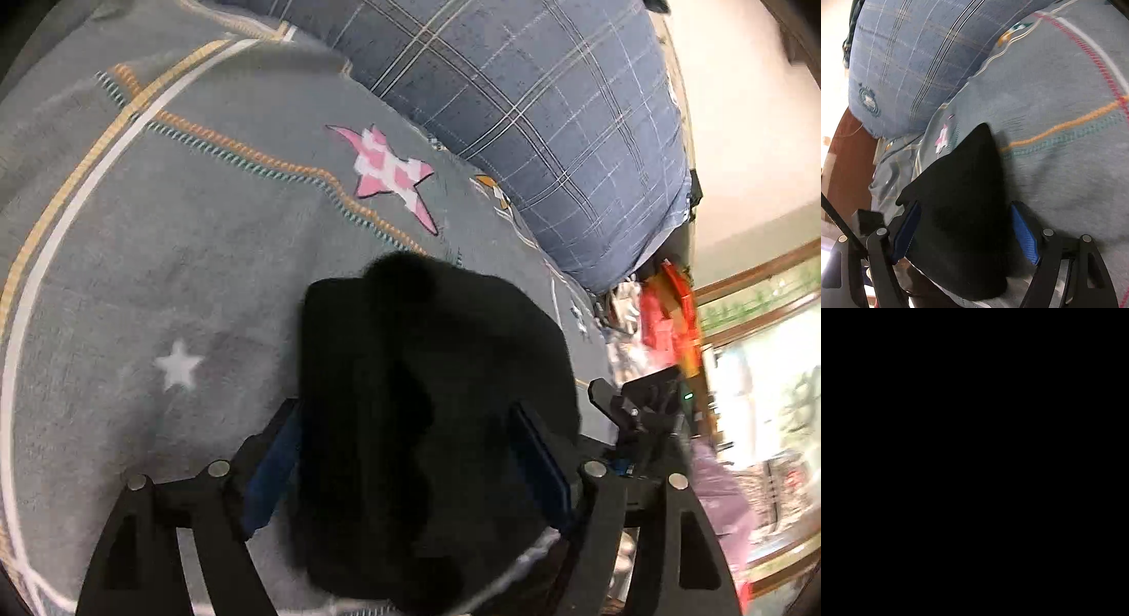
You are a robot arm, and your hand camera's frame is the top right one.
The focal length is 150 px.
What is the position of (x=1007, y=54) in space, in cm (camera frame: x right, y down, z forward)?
(5.5, -16.3, 19.4)

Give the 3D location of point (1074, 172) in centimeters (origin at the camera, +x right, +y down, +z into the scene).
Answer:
(6.5, 1.1, 7.9)

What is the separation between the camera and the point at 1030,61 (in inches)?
5.43

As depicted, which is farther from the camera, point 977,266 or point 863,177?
point 863,177

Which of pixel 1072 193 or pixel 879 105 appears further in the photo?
pixel 879 105

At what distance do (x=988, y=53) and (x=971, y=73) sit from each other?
0.07 metres

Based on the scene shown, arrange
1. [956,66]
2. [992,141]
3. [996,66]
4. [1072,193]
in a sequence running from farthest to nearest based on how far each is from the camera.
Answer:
1. [956,66]
2. [996,66]
3. [992,141]
4. [1072,193]

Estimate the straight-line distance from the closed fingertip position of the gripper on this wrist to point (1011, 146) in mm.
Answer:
66

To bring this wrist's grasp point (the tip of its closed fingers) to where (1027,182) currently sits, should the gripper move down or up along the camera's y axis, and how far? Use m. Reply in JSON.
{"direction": "up", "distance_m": 0.023}

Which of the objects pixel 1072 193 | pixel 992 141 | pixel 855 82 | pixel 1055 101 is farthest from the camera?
pixel 855 82

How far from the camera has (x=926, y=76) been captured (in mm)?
354

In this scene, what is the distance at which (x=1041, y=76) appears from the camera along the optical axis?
4.70 inches

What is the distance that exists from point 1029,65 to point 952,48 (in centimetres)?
23.8

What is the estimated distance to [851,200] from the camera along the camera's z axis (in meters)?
0.54

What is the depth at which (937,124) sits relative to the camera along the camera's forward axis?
1.348ft

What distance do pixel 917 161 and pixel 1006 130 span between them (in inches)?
13.67

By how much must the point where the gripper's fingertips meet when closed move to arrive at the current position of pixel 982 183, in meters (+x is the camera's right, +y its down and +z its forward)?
(0.015, -0.019, -0.004)

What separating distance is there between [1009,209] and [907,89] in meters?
0.45

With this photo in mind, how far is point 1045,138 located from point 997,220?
0.249ft

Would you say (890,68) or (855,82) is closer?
(890,68)

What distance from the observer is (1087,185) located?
0.07 meters

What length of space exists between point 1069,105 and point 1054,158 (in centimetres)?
4.3

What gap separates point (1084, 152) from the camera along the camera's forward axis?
7.5cm

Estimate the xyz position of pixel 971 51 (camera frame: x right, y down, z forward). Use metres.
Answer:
(-0.003, -0.246, 0.288)

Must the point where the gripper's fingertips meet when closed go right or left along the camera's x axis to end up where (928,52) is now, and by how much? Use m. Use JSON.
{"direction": "left", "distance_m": 0.102}

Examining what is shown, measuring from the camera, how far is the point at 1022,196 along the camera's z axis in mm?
108

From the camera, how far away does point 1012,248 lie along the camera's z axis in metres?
0.10
